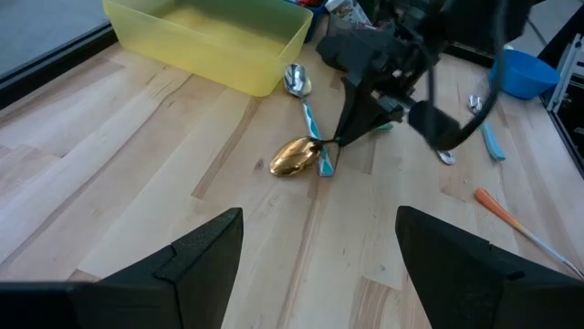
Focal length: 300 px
[request] Could you tell me the side and height adjustment to line the gripper up with the yellow bin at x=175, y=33?
A: 16 centimetres to the left; 9 centimetres down
B: 16 centimetres to the left; 9 centimetres up
C: 16 centimetres to the right; 9 centimetres down
D: 16 centimetres to the right; 9 centimetres up
[reply] B
[request] How far are the gripper fingertips from the teal-and-white patterned handle?
A: 15 centimetres
B: 23 centimetres
C: 10 centimetres
[reply] B
[request] What's the approach-axis offset to the yellow bin from the fingertips?
A: 20 centimetres
B: 32 centimetres
C: 50 centimetres
[reply] B
